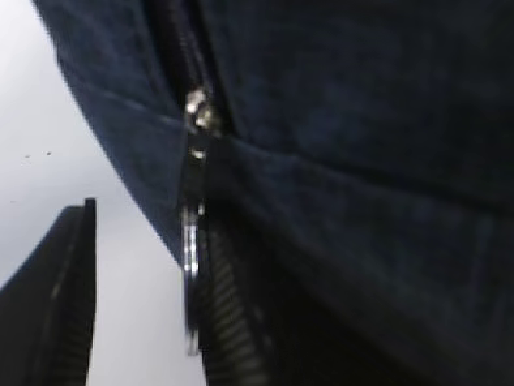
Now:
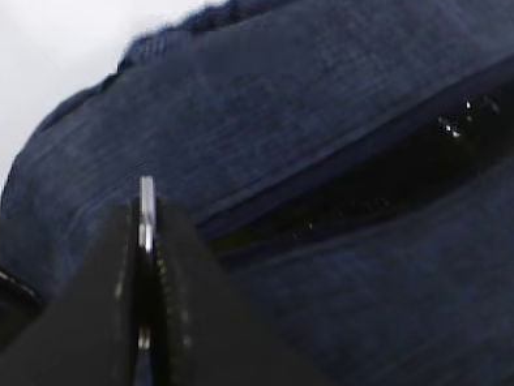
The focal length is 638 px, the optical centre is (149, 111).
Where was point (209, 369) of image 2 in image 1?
on the gripper
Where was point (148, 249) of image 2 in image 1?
on the gripper
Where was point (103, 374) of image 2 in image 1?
on the gripper
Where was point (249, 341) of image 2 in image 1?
on the gripper
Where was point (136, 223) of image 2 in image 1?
on the gripper
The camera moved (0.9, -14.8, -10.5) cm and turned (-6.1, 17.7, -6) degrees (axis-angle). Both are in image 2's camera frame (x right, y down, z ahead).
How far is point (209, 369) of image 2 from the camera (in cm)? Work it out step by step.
In image 1: it moves with the camera, so can't triangulate
Depth by eye ≈ 6.9 cm
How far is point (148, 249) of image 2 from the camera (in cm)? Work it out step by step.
In image 1: it moves with the camera, so can't triangulate
Depth by eye ≈ 10.5 cm
